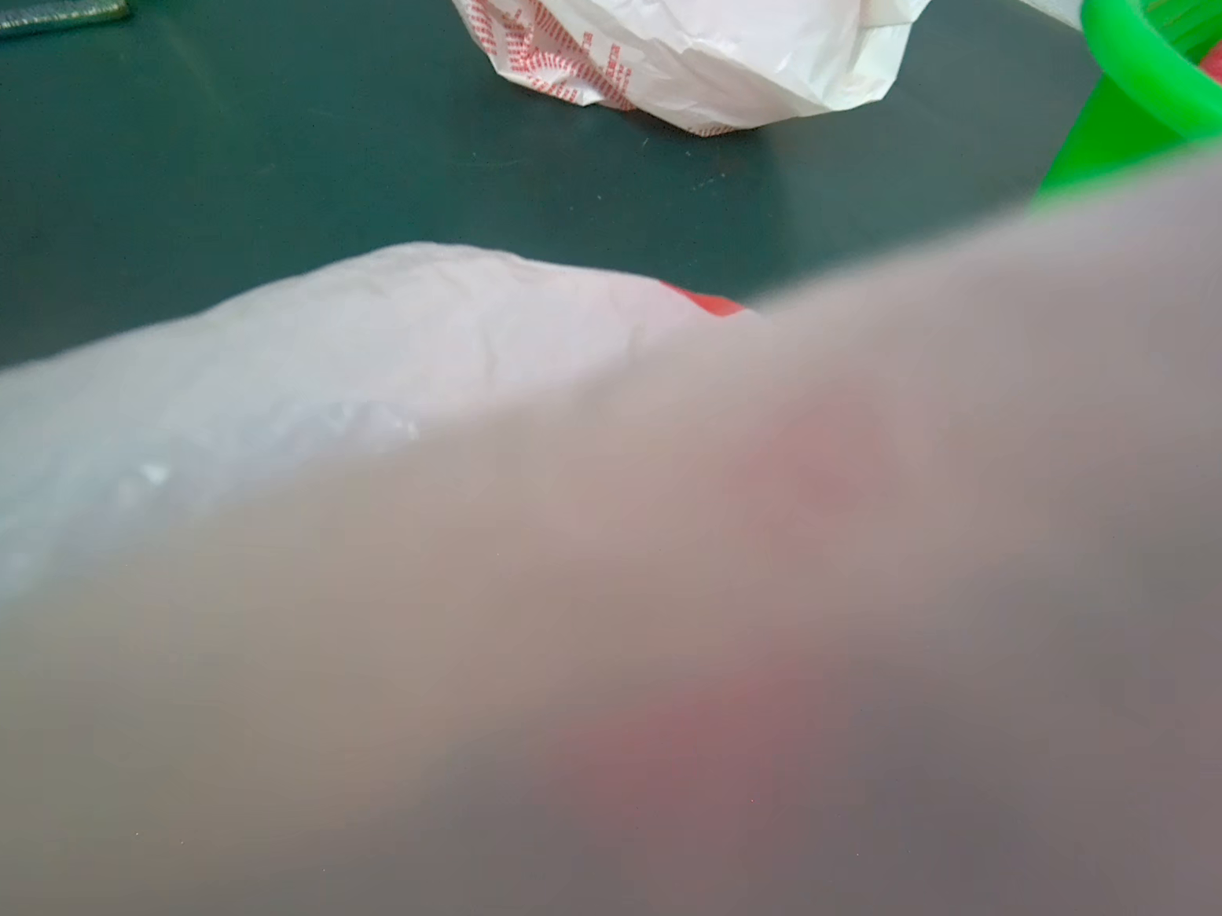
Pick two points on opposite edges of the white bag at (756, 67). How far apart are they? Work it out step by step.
True span ≈ 19.0 cm
Edges: (495, 67), (898, 67)
Span in pixels = 898 − 495 = 403 px
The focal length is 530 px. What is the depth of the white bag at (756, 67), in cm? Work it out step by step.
Distance = focal length × true span ÷ span in pixels = 530 × 19.0 ÷ 403 = 25.0 cm
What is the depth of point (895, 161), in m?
0.291
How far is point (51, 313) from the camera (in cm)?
19.6
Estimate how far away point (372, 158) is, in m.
0.250
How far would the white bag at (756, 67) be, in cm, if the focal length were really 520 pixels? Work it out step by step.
Distance = focal length × true span ÷ span in pixels = 520 × 19.0 ÷ 403 = 24.5 cm
